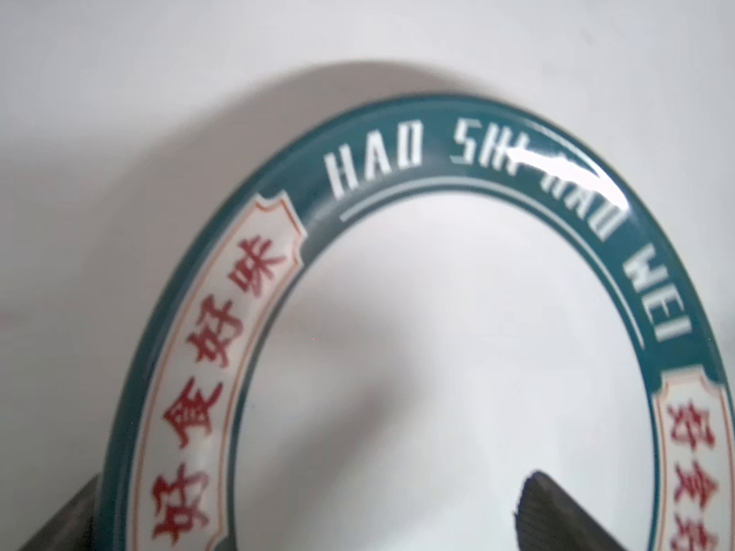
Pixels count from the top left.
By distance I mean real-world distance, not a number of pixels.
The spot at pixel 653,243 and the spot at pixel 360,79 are 11 centimeters apart.
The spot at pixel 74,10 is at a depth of 9 centimeters.
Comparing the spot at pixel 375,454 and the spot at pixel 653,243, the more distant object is the spot at pixel 653,243.
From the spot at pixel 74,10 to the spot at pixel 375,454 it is 12 centimeters.
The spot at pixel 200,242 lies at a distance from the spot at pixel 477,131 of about 8 centimeters.
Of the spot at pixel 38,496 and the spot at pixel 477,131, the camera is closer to the spot at pixel 38,496.
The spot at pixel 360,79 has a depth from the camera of 13 centimeters.
